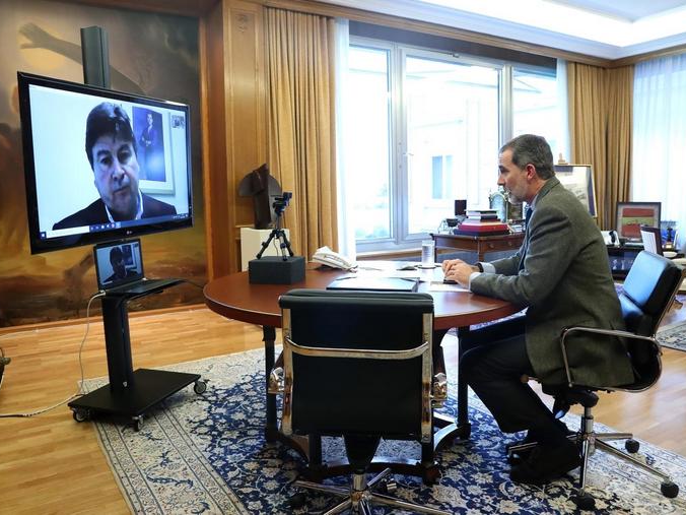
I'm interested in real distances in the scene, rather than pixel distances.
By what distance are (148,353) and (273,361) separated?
1668 mm

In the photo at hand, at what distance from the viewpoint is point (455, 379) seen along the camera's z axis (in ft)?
10.3

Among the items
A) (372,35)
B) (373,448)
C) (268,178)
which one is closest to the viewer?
(373,448)

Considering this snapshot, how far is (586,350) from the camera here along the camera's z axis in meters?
1.86

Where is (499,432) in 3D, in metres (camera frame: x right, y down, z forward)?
(0.70, 0.78, 2.45)

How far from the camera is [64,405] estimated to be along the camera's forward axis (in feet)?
9.06

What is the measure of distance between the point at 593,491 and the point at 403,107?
168 inches

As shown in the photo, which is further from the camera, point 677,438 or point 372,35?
point 372,35

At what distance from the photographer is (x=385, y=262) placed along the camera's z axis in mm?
2819

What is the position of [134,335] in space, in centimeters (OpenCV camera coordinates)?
(-154, 58, 405)

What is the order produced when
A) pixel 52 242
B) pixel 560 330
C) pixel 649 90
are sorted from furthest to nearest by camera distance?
pixel 649 90
pixel 52 242
pixel 560 330

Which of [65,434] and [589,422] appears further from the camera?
[65,434]

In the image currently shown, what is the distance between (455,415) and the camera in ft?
8.61

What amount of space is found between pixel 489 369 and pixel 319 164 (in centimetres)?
320

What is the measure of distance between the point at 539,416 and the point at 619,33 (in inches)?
231

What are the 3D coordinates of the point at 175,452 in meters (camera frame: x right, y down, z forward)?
(-0.70, 0.81, 2.29)

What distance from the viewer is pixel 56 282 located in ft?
14.0

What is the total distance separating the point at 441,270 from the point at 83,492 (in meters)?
1.68

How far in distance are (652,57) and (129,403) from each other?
6834mm

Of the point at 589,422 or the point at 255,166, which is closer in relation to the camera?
the point at 589,422

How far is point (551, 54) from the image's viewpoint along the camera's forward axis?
248 inches

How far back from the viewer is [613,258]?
5.06m

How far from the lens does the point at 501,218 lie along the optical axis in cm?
530
